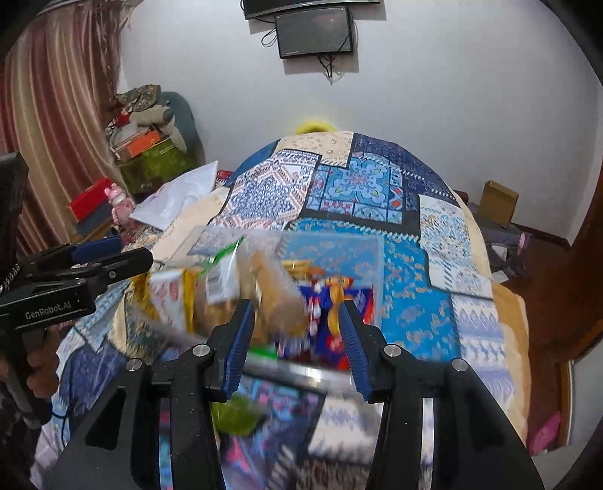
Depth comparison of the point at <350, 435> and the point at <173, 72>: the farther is the point at <173, 72>.
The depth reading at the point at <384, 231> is 399 mm.
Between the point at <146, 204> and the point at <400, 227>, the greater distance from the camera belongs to the point at <146, 204>.
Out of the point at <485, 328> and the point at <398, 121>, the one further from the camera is the point at <398, 121>.
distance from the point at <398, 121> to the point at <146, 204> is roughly 1365 mm
